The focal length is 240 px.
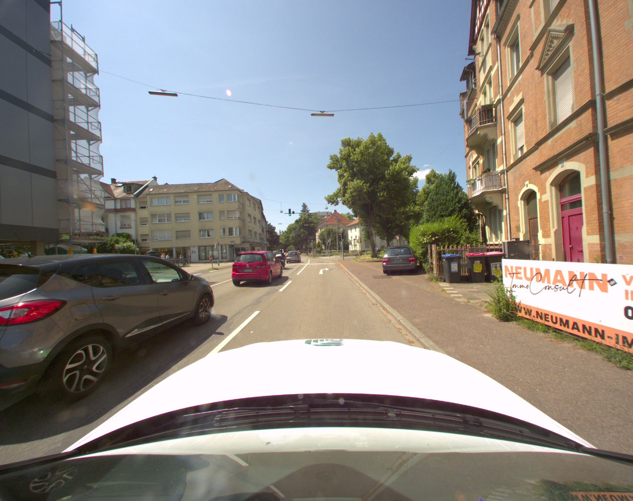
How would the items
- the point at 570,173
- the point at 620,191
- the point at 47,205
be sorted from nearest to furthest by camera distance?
1. the point at 620,191
2. the point at 570,173
3. the point at 47,205

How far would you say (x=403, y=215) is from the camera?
30.1m

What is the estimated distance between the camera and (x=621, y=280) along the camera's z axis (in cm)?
279

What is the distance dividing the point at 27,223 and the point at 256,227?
40.0 m

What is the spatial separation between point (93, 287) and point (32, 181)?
1358cm

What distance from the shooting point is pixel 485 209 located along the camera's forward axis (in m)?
14.1

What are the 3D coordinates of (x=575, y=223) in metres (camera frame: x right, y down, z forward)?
(7.66, -0.75, 7.12)

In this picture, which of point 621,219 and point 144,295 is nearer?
point 144,295

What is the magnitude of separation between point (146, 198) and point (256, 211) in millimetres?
19024

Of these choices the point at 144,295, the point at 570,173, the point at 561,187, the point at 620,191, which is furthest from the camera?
the point at 561,187

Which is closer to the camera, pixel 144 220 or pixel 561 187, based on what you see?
pixel 561 187

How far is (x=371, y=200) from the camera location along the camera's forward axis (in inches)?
918

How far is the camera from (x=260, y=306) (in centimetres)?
681

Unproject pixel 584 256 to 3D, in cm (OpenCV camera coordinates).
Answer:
(725, 19, 652)

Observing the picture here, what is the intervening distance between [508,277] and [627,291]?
1790mm

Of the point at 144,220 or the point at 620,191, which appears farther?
the point at 144,220

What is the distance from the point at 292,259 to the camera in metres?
28.5

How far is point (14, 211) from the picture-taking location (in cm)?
1006

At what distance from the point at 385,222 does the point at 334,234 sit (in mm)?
43392

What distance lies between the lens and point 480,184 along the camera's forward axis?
1261 centimetres

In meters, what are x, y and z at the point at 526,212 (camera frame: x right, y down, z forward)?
(8.70, -1.51, 10.02)

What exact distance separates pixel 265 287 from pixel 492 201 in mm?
11853

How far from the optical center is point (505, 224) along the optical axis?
11551mm
